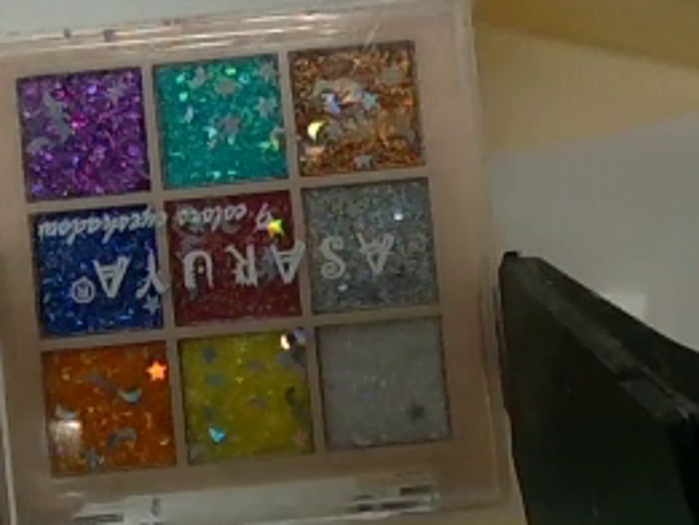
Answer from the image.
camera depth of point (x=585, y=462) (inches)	5
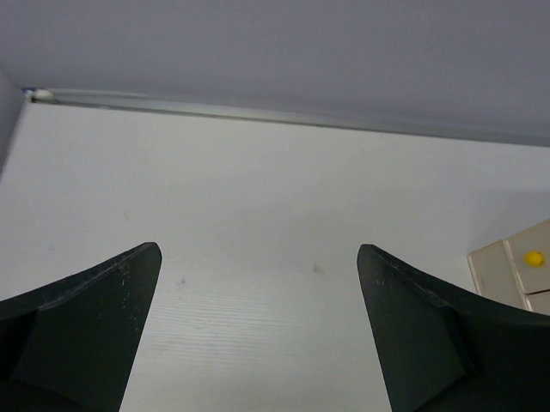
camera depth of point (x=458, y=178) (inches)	23
